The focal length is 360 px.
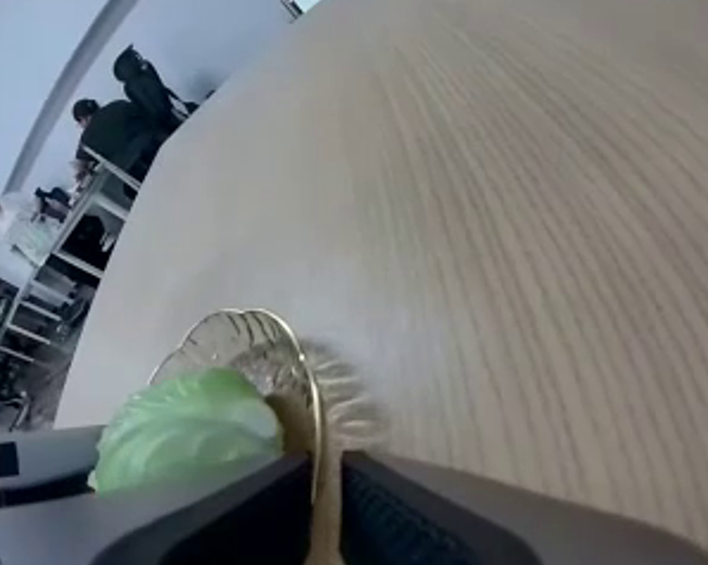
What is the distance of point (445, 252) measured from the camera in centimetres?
18.8

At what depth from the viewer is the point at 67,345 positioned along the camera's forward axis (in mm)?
3368

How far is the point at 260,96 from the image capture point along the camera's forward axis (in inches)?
20.40

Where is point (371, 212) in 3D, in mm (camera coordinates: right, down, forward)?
(12, -47, 237)

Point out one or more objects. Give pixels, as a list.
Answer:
- vegetable (179, 423)

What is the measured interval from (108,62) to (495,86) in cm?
324.0

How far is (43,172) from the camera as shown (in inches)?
108.53

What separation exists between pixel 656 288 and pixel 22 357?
673.6 cm

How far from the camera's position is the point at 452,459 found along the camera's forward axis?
0.138 meters

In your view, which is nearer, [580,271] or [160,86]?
[580,271]

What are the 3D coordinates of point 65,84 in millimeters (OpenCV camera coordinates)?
(-2354, -1662, 2192)

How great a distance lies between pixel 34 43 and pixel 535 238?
354.5 centimetres

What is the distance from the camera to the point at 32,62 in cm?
193.5

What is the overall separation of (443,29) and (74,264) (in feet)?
11.397

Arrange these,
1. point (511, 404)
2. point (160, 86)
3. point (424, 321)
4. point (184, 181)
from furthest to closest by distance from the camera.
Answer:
point (160, 86), point (184, 181), point (424, 321), point (511, 404)

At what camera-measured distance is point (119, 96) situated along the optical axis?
2.419m

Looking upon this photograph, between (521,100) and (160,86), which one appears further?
(160,86)

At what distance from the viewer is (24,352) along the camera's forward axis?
425.9cm
